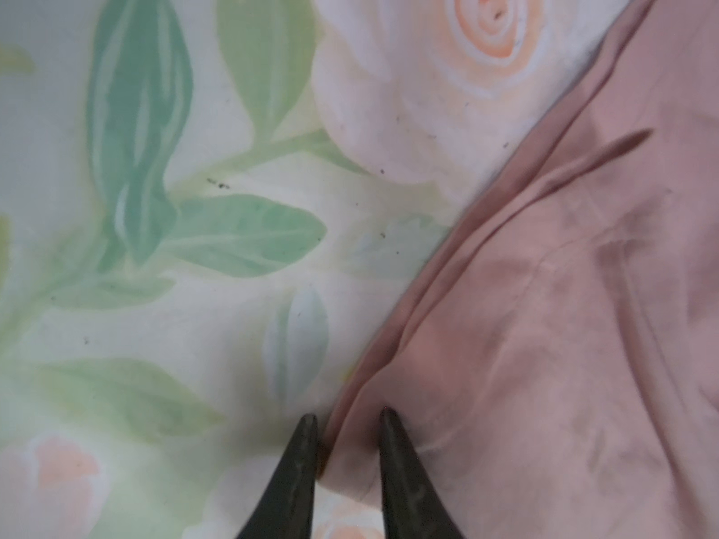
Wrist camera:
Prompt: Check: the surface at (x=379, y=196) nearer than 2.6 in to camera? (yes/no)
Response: no

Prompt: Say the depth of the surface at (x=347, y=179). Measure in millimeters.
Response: 90 mm

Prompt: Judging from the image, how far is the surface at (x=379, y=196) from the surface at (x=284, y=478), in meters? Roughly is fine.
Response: 0.07 m

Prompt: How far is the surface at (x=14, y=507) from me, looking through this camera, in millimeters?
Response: 81 mm

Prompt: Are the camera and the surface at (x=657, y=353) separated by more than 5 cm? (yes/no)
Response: yes

